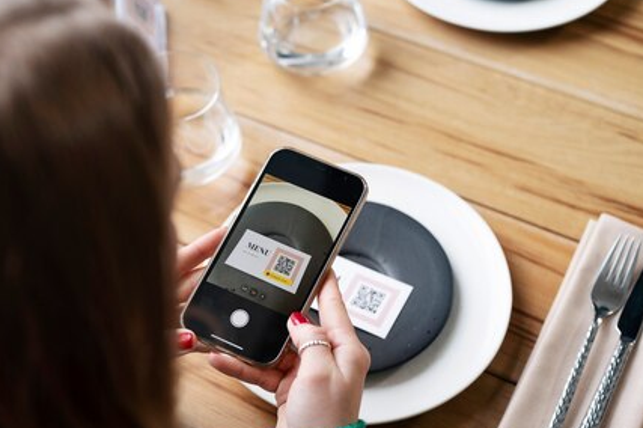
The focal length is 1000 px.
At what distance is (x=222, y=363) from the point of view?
35.4 inches

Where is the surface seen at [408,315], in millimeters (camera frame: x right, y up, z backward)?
(81, -94, -935)

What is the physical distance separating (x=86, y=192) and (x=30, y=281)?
0.05 m

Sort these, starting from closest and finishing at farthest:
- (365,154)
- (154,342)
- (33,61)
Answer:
(33,61)
(154,342)
(365,154)

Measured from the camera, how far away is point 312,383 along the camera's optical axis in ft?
2.74

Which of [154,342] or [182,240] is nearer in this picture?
[154,342]

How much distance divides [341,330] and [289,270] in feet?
0.25

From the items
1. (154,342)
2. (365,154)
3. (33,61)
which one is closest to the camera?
(33,61)

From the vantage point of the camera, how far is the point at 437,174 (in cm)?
106

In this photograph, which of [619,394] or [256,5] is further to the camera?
[256,5]

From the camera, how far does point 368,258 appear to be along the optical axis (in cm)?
97

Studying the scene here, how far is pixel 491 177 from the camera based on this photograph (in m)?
1.05

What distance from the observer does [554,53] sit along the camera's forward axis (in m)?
1.15

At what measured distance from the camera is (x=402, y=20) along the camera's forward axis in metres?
1.18

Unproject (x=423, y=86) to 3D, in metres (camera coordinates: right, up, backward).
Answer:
(0.11, 0.14, -1.12)

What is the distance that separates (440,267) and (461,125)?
0.65ft

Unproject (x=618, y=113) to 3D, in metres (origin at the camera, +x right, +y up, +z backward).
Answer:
(0.32, 0.11, -1.10)

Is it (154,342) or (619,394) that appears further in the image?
(619,394)

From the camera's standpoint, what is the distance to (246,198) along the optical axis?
0.94m

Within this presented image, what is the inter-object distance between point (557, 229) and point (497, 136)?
127 millimetres

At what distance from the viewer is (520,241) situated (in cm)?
101

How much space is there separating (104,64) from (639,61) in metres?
0.80

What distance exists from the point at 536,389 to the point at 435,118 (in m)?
0.33
